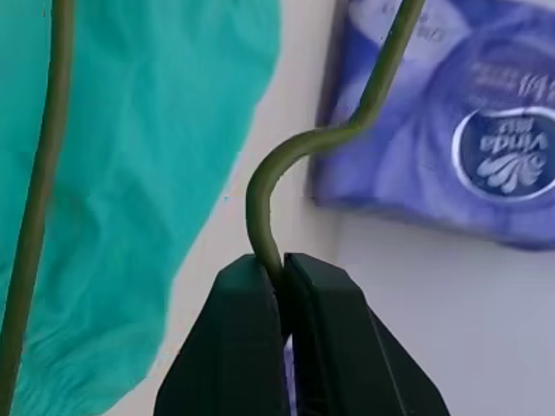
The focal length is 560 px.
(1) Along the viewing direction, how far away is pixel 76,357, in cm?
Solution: around 20.8 centimeters
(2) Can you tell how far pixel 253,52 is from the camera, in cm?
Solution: around 35.5 centimeters
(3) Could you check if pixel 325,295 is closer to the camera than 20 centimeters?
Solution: yes
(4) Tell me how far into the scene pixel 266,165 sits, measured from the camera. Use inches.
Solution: around 4.1 inches
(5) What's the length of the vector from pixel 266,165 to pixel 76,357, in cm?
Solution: around 14.4 centimeters
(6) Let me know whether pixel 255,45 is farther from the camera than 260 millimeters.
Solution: yes
